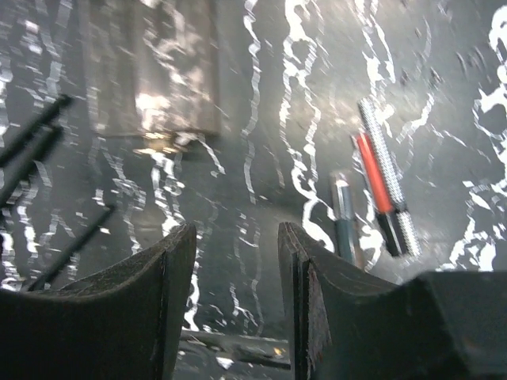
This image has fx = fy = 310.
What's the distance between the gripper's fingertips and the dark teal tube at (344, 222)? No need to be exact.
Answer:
around 14 centimeters
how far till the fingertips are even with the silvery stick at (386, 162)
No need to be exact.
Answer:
around 9 centimeters
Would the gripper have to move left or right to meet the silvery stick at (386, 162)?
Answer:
right
